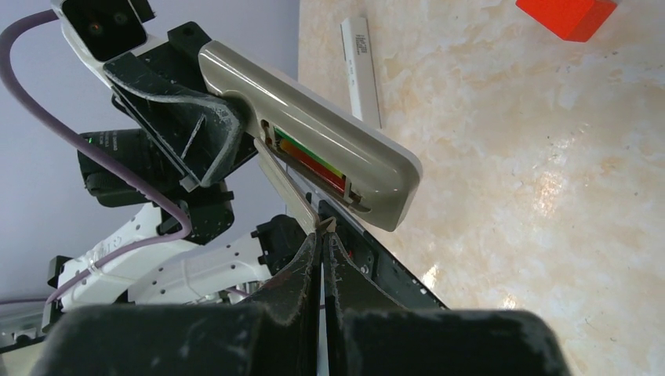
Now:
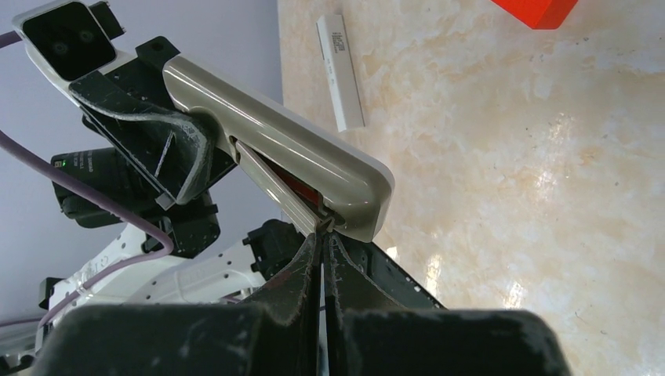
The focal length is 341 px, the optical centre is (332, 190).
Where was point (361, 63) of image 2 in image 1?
[382, 66]
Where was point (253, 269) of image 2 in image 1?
[260, 261]
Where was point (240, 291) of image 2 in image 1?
[243, 285]
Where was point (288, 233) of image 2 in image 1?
[297, 229]
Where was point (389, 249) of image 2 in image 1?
[396, 251]
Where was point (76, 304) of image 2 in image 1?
[86, 283]
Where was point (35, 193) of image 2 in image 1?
[46, 173]
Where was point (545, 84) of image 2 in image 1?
[570, 94]
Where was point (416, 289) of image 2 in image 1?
[422, 291]
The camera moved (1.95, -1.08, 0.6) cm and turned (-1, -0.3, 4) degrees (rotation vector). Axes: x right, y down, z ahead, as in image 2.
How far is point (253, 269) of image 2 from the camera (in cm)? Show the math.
Match in image 1: (260, 261)
Lens distortion: small
With the camera's turn undone = (260, 261) rotated by (1, 0.3, -4) degrees = (267, 260)
Parallax in x = 267 - 253 = 14 px
Pixels from centre = 267 - 332 = -65 px
Depth = (focal length * move right - pixels from centre * move ahead) / parallax = (341 * 1.95 - (-65) * 0.6) / 14 = (664.95 - (-39)) / 14 = 703.95 / 14 = 50.3 cm
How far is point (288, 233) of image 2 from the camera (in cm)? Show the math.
Match in image 1: (297, 229)
Lens distortion: small
With the camera's turn undone = (297, 229) rotated by (1, 0.3, -4) degrees = (301, 225)
Parallax in x = 301 - 288 = 13 px
Pixels from centre = 301 - 332 = -31 px
Depth = (focal length * move right - pixels from centre * move ahead) / parallax = (341 * 1.95 - (-31) * 0.6) / 13 = (664.95 - (-18.6)) / 13 = 683.55 / 13 = 52.6 cm
